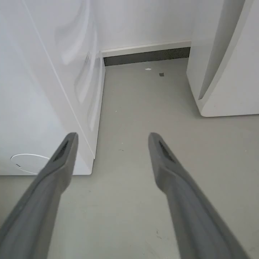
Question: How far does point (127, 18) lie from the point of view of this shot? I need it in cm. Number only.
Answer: 61.3

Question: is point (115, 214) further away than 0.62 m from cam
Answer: No.

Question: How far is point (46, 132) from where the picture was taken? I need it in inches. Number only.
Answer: 11.1

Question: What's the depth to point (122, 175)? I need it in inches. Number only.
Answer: 17.8

